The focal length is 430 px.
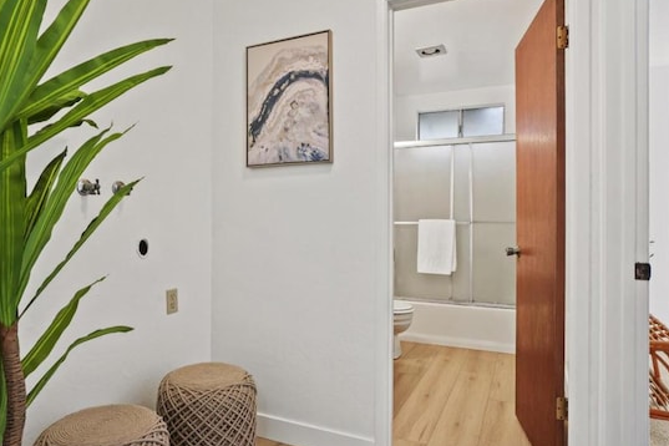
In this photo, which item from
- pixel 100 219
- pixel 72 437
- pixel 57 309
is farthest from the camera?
pixel 57 309

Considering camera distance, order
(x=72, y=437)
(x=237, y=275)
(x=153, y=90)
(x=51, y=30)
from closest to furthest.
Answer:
(x=51, y=30) < (x=72, y=437) < (x=153, y=90) < (x=237, y=275)

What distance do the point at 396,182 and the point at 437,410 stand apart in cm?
244

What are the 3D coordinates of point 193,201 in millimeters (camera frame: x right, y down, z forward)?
(-723, -112, 2185)

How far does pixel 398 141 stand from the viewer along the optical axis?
14.7 feet

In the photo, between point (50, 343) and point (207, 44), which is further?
point (207, 44)

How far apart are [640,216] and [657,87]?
9.83 ft

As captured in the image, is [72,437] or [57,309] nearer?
[72,437]

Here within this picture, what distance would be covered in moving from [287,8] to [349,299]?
146 cm

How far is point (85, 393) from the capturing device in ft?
5.25

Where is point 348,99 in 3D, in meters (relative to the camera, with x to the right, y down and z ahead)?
(0.06, -0.58, 2.03)

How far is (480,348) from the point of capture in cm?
377

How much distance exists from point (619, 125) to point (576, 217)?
13.8 inches

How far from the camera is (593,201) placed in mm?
1636

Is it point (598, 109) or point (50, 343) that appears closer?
point (50, 343)

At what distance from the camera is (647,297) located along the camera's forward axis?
1473mm

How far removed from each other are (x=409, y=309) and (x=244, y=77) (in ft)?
6.83

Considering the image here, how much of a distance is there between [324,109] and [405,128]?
2776 mm

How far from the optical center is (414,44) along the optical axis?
3293mm

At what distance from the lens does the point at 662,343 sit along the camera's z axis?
87.5 inches

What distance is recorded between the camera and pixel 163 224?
1.99m

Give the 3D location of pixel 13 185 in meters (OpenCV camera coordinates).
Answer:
(-0.63, -0.07, 0.82)

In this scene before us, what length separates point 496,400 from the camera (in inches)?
106
